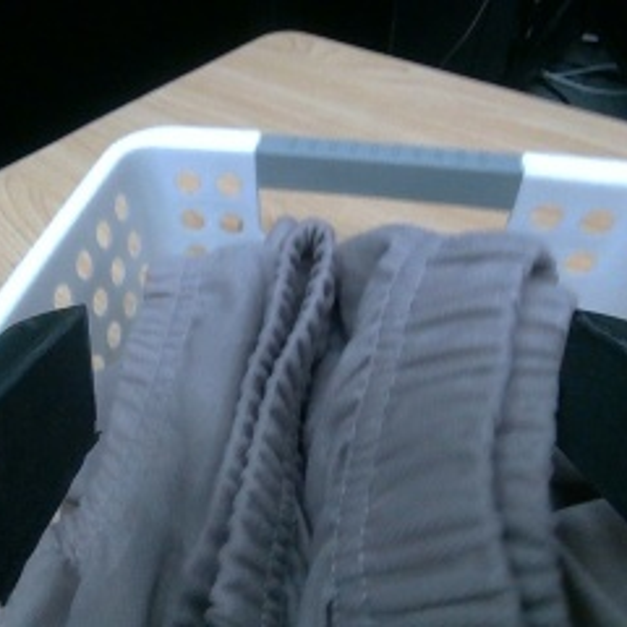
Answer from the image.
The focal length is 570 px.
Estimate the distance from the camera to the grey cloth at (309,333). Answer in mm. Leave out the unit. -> 103
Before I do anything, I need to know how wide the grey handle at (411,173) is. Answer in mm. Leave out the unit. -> 16
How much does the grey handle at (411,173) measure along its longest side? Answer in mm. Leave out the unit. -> 79
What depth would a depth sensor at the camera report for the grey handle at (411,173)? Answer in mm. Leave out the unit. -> 170
